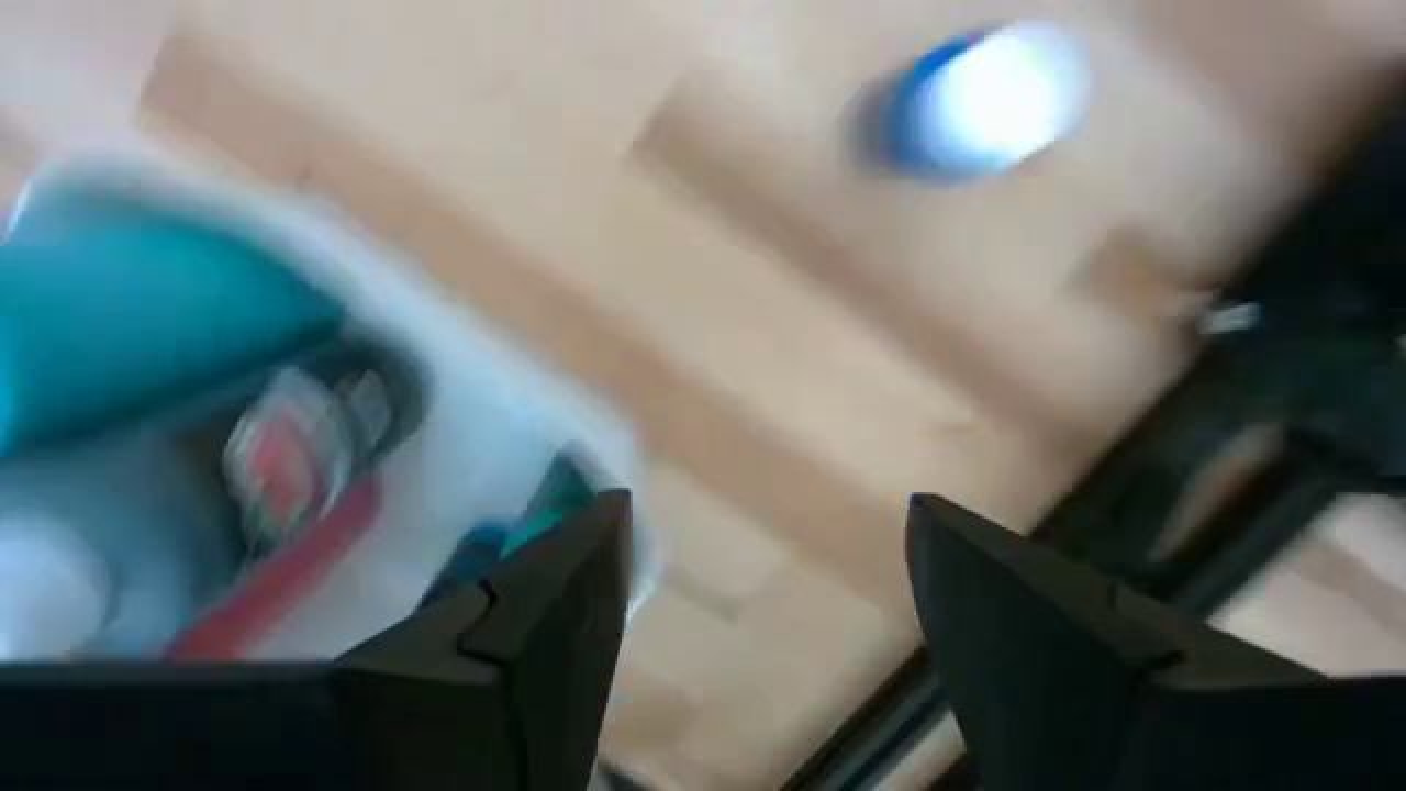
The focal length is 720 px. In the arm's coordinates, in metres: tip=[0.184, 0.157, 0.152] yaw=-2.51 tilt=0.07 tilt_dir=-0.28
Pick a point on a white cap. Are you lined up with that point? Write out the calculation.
White cap: pixel (56, 583)
Spot straight below the gripper: (754, 316)
Gap right in the picture ~ -0.134 m
Gap up in the picture ~ -0.022 m
Picture right, in the arm's axes = (cos(yaw), sin(yaw)) = (cos(-2.51), sin(-2.51)) = (-0.807, -0.590)
Picture up, in the arm's axes = (-sin(yaw), cos(yaw)) = (0.590, -0.807)
Move = gap right * picture right + gap up * picture up = -0.134 * (-0.807, -0.590) + (-0.022) * (0.590, -0.807) = (0.095, 0.097) m
New position = tip + move = (0.184, 0.157) + (0.095, 0.097) = (0.279, 0.254) m
Length of the move = sqrt(0.095**2 + 0.097**2) = 0.136 m
Lined up (within 0.02 m)? 0.136 >= 0.02, so no
